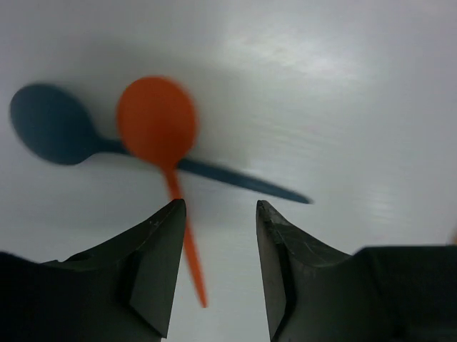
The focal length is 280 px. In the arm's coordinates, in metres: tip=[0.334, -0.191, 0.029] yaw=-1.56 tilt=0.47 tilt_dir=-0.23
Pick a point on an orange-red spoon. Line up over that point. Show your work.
Orange-red spoon: at (156, 110)
Going straight down, the gripper lands at: (215, 180)
Gap right in the image ~ -0.032 m
Gap up in the image ~ 0.046 m
Image right, in the arm's axes = (cos(yaw), sin(yaw)) = (cos(-1.56), sin(-1.56)) = (0.011, -1.000)
Image up, in the arm's axes = (-sin(yaw), cos(yaw)) = (1.000, 0.011)
Move = gap right * image right + gap up * image up = -0.032 * (0.011, -1.000) + 0.046 * (1.000, 0.011) = (0.046, 0.033) m
New position = tip + move = (0.334, -0.191) + (0.046, 0.033) = (0.380, -0.158) m
Length of the move = sqrt(0.046**2 + 0.033**2) = 0.057 m
Already lined up (within 0.02 m)? 0.057 >= 0.02, so no
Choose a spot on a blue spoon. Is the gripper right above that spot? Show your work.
Blue spoon: at (51, 121)
Going straight down, the gripper lands at: (215, 180)
Gap right in the image ~ -0.086 m
Gap up in the image ~ 0.043 m
Image right, in the arm's axes = (cos(yaw), sin(yaw)) = (cos(-1.56), sin(-1.56)) = (0.011, -1.000)
Image up, in the arm's axes = (-sin(yaw), cos(yaw)) = (1.000, 0.011)
Move = gap right * image right + gap up * image up = -0.086 * (0.011, -1.000) + 0.043 * (1.000, 0.011) = (0.042, 0.086) m
New position = tip + move = (0.334, -0.191) + (0.042, 0.086) = (0.376, -0.105) m
Length of the move = sqrt(0.042**2 + 0.086**2) = 0.096 m
Lined up (within 0.02 m)? 0.096 >= 0.02, so no
